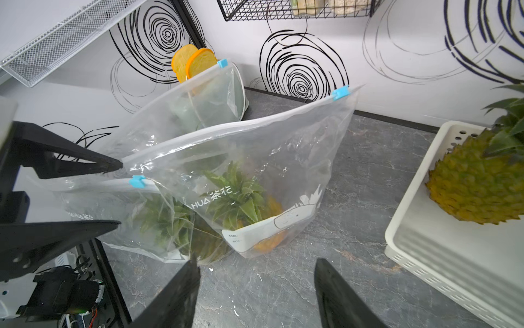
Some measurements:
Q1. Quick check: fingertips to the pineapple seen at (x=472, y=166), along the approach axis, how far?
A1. 6.4 in

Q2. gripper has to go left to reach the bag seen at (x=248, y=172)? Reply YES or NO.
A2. YES

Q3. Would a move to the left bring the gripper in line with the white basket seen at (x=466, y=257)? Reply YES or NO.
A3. NO

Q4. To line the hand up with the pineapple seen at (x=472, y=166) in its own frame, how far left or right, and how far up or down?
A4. 11.6 in right, 1.1 in down

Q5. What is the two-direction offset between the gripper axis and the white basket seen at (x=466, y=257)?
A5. 13.1 in right, 6.6 in down

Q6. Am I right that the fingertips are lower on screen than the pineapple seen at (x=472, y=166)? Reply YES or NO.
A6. YES

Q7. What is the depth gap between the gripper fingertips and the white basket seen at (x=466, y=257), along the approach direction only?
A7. 5.4 in

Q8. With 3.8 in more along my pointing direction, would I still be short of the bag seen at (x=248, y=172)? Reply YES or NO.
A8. YES

